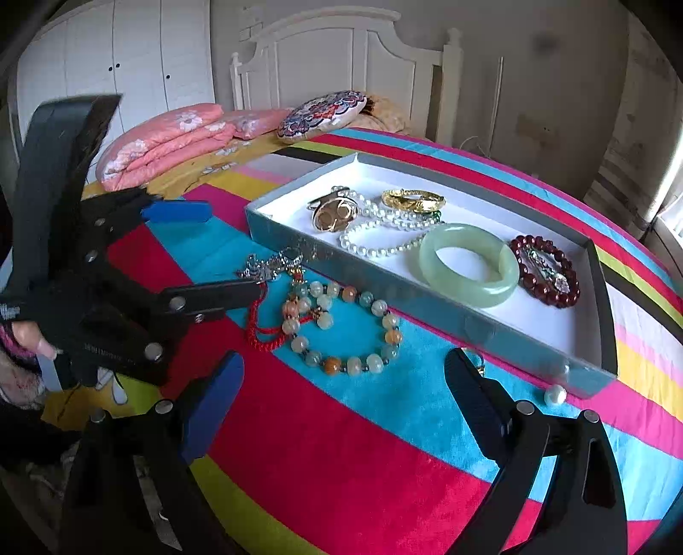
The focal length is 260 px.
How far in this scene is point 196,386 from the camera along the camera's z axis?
75 millimetres

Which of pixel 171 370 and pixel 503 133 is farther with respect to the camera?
pixel 503 133

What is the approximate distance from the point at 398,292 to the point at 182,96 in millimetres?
2281

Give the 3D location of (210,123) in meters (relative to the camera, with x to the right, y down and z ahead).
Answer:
(-0.634, -0.747, 0.952)

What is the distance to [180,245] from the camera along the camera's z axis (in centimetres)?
21.6

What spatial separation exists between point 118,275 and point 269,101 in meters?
1.717

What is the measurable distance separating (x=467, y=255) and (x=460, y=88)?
3.306ft

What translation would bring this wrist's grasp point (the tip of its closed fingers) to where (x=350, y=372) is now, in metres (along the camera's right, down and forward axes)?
(0.002, 0.010, 0.003)

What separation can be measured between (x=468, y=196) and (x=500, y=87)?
89.8 cm

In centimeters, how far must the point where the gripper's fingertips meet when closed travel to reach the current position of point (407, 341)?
3.9

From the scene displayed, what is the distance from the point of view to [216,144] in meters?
1.005

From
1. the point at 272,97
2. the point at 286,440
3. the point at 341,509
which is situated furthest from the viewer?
the point at 272,97

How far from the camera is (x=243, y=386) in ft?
0.414

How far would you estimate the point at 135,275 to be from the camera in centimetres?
18.8

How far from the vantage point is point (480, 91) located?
2.383 ft

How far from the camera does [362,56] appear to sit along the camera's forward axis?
874 millimetres

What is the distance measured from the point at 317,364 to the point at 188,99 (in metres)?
2.308

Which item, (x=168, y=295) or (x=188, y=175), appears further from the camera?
(x=188, y=175)

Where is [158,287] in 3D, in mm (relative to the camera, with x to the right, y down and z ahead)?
(-154, 4, 177)

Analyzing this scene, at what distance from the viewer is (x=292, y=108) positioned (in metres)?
1.231

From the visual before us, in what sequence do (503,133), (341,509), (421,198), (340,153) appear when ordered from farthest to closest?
1. (503,133)
2. (340,153)
3. (421,198)
4. (341,509)

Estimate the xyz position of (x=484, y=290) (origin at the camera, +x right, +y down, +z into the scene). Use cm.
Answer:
(8.7, 0.5, 15.0)

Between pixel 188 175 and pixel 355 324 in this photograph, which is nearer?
pixel 355 324

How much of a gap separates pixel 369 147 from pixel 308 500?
1.514 ft

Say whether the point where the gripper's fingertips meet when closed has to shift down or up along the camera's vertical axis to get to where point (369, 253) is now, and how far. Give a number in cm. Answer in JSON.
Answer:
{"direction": "up", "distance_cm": 5.8}

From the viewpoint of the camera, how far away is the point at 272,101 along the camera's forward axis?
1314 mm

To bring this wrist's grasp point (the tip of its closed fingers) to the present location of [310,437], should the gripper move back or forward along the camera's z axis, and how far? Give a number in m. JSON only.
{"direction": "back", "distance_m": 0.020}
